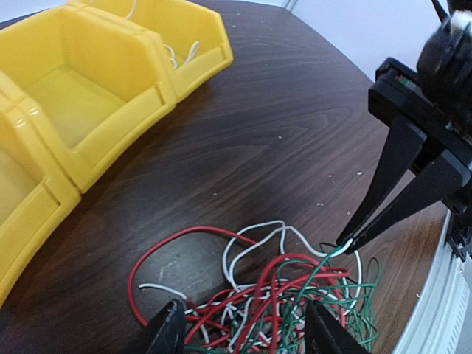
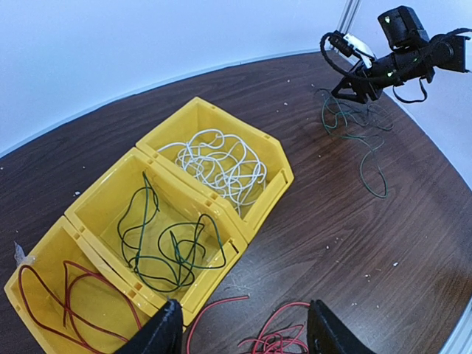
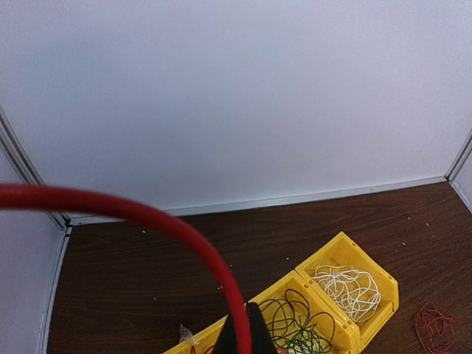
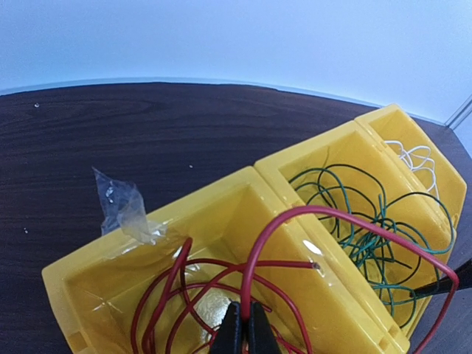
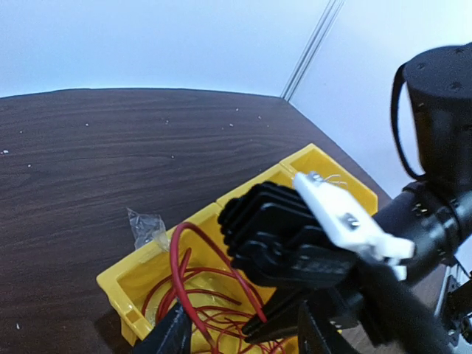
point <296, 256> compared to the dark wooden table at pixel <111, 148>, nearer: Point <296, 256>
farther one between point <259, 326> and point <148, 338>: Point <259, 326>
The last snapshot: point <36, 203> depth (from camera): 21.2 centimeters
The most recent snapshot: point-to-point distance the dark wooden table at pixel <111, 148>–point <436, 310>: 62.5 centimeters
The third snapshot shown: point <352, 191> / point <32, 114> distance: 73.7 centimeters
